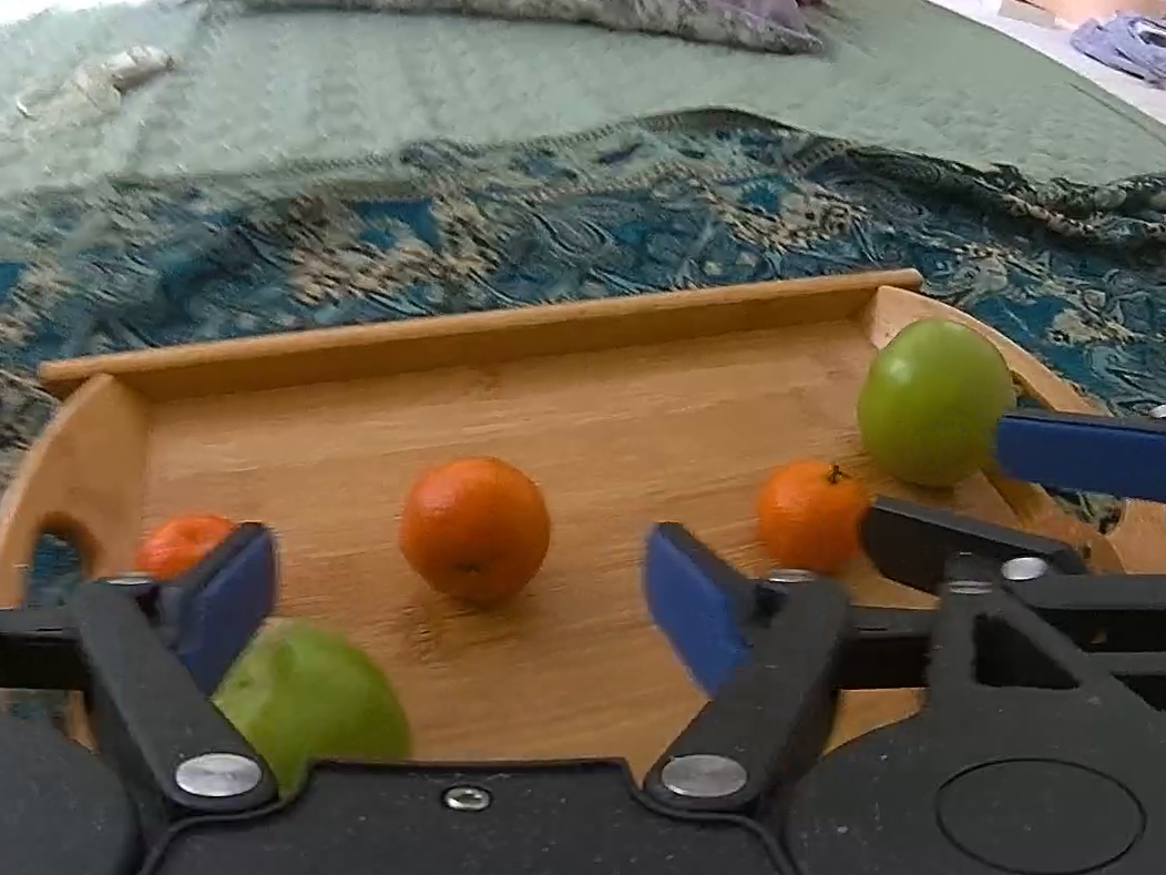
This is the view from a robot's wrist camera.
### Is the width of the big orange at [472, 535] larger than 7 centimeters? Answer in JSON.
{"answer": false}

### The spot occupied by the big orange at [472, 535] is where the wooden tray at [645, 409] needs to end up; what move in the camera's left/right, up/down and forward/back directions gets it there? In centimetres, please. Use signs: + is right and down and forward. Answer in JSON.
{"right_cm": -6.2, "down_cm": 2.4, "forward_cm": -8.4}

